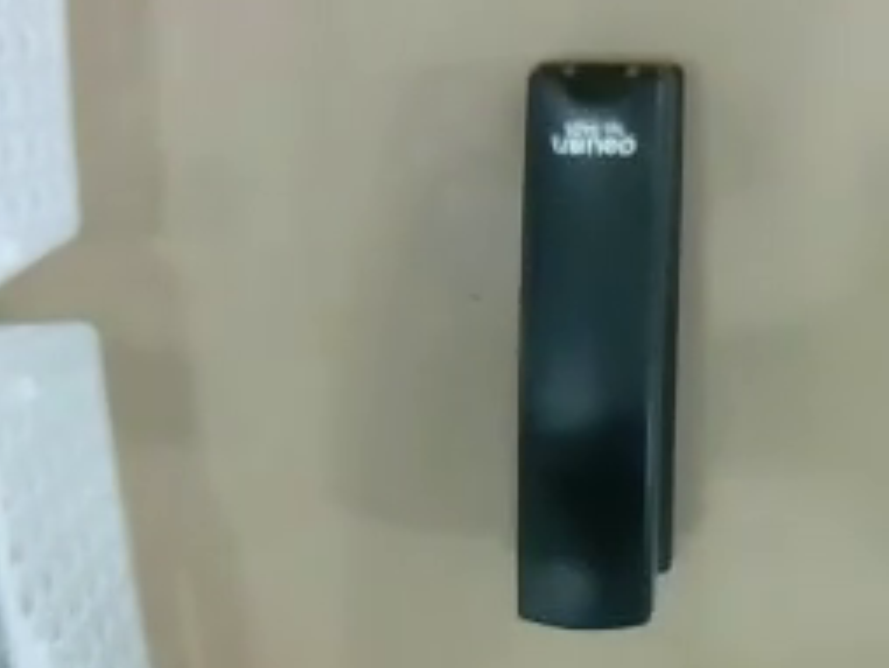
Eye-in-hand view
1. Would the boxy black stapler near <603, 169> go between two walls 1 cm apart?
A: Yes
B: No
B
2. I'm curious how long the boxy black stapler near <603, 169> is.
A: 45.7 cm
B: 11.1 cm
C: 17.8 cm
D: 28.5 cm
B
